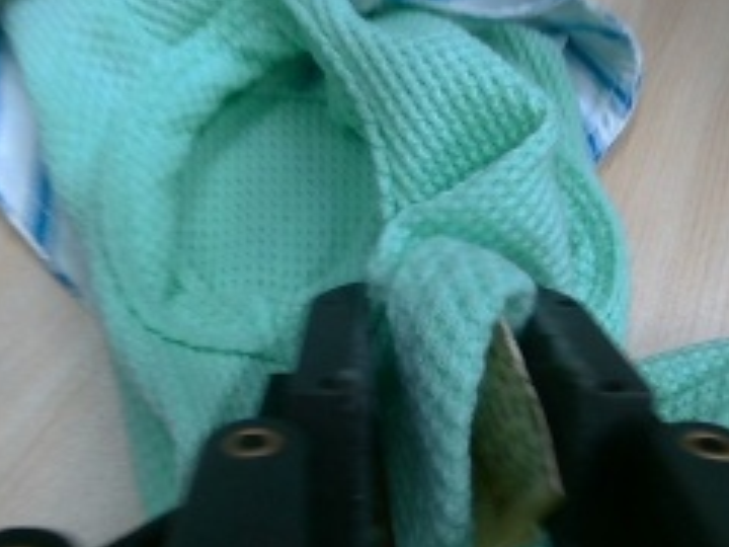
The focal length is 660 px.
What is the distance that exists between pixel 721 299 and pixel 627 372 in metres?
0.084

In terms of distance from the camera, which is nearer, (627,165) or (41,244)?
(41,244)

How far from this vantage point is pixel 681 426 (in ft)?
0.221

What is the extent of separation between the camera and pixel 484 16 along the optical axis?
0.148m

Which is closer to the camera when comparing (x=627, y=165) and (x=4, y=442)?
(x=4, y=442)

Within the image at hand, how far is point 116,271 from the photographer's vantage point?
102 millimetres

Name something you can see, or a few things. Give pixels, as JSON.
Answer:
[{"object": "green cloth", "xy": [438, 357]}]

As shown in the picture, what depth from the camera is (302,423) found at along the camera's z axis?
0.071 metres

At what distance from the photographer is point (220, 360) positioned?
9.6 cm

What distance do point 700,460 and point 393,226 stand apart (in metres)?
0.052

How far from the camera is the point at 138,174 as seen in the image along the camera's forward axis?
10.9 centimetres

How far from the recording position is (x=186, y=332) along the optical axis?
9.9 centimetres

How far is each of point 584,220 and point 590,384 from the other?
5.6 centimetres

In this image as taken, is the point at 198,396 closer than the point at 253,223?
Yes

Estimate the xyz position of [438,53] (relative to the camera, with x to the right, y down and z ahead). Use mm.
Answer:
(12, -35, 105)

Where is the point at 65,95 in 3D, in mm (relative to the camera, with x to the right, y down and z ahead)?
(-54, -32, 121)

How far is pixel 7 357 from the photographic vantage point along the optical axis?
12.0 cm

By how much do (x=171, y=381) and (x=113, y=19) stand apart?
2.87 inches
